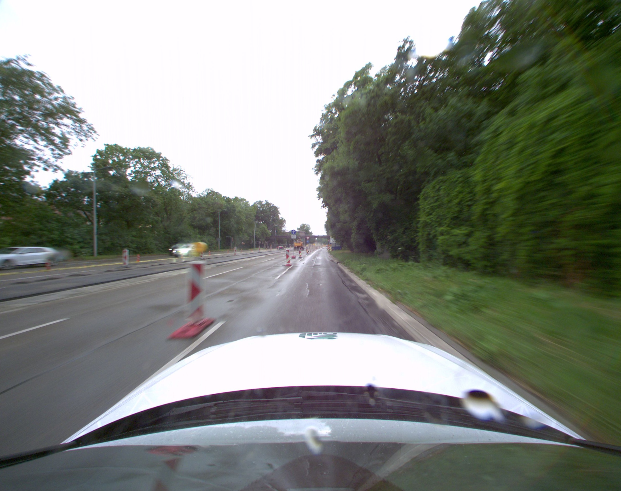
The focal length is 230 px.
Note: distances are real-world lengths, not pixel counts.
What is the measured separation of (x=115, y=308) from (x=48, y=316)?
3.65ft

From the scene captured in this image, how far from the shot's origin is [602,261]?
13.8ft

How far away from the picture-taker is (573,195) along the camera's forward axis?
432 centimetres

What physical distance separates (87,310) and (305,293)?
546 cm

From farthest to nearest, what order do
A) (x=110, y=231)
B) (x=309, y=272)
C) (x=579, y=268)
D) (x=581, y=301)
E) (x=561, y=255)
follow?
(x=110, y=231), (x=309, y=272), (x=561, y=255), (x=579, y=268), (x=581, y=301)

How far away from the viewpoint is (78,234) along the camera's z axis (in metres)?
24.2

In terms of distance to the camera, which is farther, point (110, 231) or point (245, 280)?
point (110, 231)

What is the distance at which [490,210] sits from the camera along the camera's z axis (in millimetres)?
6874

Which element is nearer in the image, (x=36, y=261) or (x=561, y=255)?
(x=561, y=255)

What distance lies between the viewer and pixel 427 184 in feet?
36.8

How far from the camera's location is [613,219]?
153 inches

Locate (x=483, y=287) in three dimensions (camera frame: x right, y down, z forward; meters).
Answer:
(3.48, 0.88, 4.78)

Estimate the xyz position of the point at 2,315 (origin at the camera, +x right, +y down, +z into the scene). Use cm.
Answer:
(-697, 156, 519)

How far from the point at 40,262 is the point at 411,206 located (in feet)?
88.8

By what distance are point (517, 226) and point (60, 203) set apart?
41.9 metres

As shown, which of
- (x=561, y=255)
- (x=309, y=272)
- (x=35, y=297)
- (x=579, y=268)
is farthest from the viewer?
(x=309, y=272)

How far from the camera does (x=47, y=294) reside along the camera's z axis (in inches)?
307

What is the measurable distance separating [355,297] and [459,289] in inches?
108

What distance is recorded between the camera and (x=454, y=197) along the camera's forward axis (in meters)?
9.28

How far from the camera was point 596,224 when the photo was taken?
4.08 metres

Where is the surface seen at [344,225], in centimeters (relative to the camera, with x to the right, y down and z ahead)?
(331, -207, 2577)

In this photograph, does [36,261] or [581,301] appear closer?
[581,301]

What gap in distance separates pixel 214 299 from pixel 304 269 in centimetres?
1001
